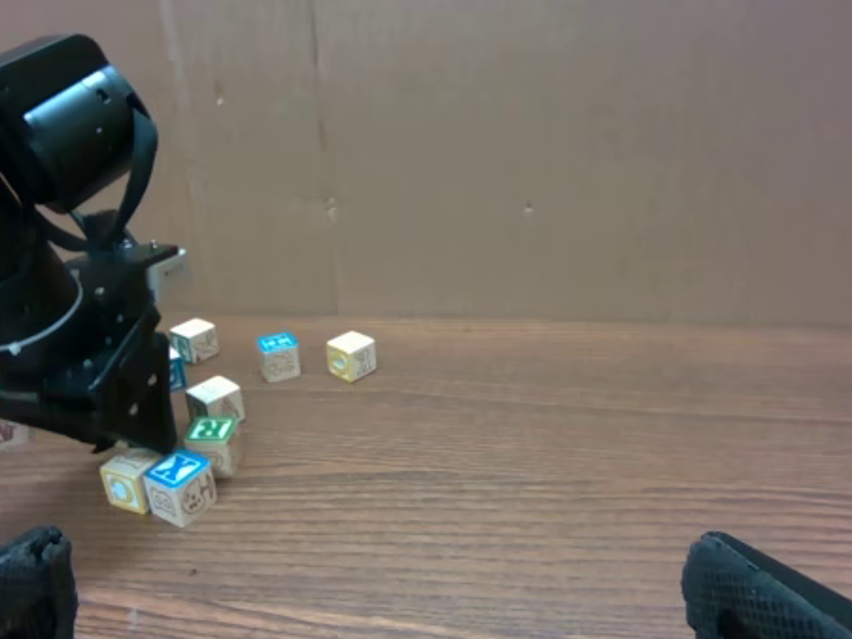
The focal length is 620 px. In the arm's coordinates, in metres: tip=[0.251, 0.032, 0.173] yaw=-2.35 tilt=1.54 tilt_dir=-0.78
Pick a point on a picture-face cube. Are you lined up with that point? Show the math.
Picture-face cube: at (212, 437)
Where the gripper would land if lowered vertically: below the picture
Gap right in the picture ~ -0.127 m
Gap up in the picture ~ 0.262 m
Picture right, in the arm's axes = (cos(yaw), sin(yaw)) = (cos(-2.35), sin(-2.35)) = (-0.703, -0.711)
Picture up, in the arm's axes = (-sin(yaw), cos(yaw)) = (0.711, -0.703)
Move = gap right * picture right + gap up * picture up = -0.127 * (-0.703, -0.711) + 0.262 * (0.711, -0.703) = (0.276, -0.094) m
New position = tip + move = (0.251, 0.032) + (0.276, -0.094) = (0.527, -0.062) m
Distance to move = sqrt(0.276**2 + (-0.094)**2) = 0.292 m
Lined up (within 0.02 m)? 0.292 >= 0.02, so no
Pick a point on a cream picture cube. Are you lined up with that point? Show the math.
Cream picture cube: at (350, 348)
Where the gripper would land if lowered vertically: below the picture
Gap right in the picture ~ -0.046 m
Gap up in the picture ~ 0.388 m
Picture right, in the arm's axes = (cos(yaw), sin(yaw)) = (cos(-2.35), sin(-2.35)) = (-0.703, -0.711)
Picture up, in the arm's axes = (-sin(yaw), cos(yaw)) = (0.711, -0.703)
Move = gap right * picture right + gap up * picture up = -0.046 * (-0.703, -0.711) + 0.388 * (0.711, -0.703) = (0.308, -0.240) m
New position = tip + move = (0.251, 0.032) + (0.308, -0.240) = (0.559, -0.208) m
Distance to move = sqrt(0.308**2 + (-0.240)**2) = 0.390 m
Lined up (within 0.02 m)? 0.390 >= 0.02, so no
